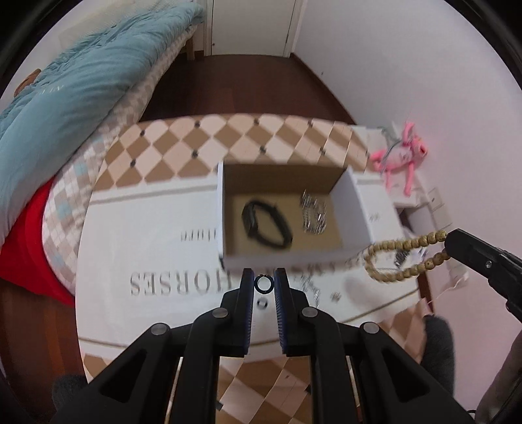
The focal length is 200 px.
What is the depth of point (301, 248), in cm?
27.5
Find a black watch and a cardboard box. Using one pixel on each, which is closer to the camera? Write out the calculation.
Black watch: pixel (249, 217), depth ≈ 24.9 cm
Cardboard box: pixel (280, 186), depth ≈ 29.1 cm
Comparison: 24.9 < 29.1
Answer: black watch
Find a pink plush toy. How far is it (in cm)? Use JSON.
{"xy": [410, 150], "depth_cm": 64.3}
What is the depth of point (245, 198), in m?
0.296
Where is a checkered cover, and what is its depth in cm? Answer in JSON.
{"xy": [267, 392], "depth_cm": 18.4}
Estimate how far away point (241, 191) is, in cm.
29.2
